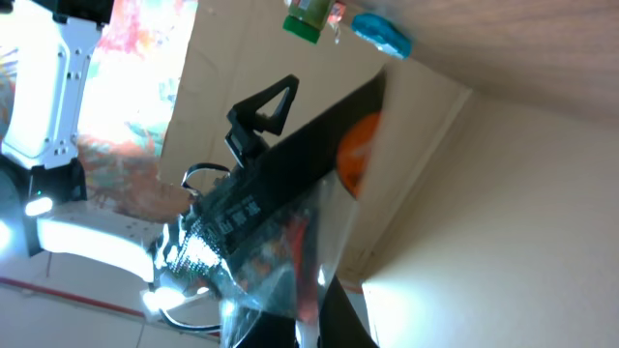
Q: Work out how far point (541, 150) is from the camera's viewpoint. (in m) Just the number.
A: 0.609
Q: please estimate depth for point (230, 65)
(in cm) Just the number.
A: 87.6
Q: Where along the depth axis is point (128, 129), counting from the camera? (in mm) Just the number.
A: 2453
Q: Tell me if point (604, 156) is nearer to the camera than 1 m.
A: Yes
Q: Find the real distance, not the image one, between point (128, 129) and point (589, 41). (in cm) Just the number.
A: 277.5
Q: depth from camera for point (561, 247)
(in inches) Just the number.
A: 19.6
